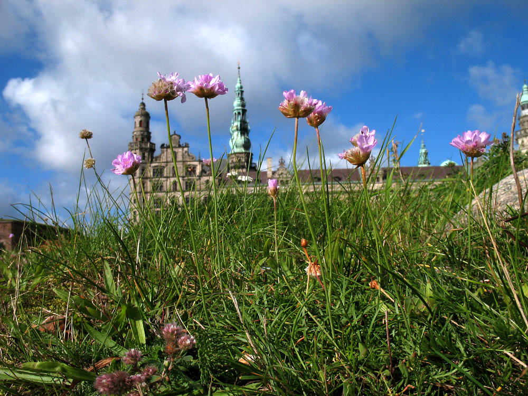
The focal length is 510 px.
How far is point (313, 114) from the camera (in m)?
0.249
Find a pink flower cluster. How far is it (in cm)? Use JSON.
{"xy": [168, 87], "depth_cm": 26.5}
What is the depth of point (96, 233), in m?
0.376
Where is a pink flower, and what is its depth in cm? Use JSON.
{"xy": [472, 143], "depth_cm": 27.1}
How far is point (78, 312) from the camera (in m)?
0.282
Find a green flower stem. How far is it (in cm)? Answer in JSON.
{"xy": [187, 214], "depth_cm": 27.2}
